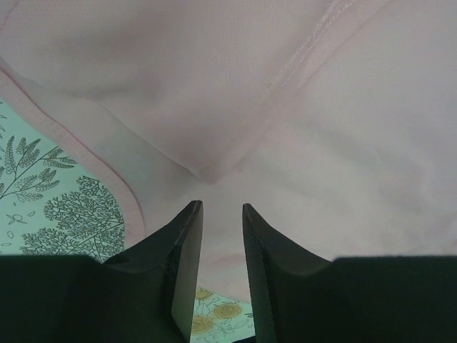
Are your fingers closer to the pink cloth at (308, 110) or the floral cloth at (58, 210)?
the pink cloth
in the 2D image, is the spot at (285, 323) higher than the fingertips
no
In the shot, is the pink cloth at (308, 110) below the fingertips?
no
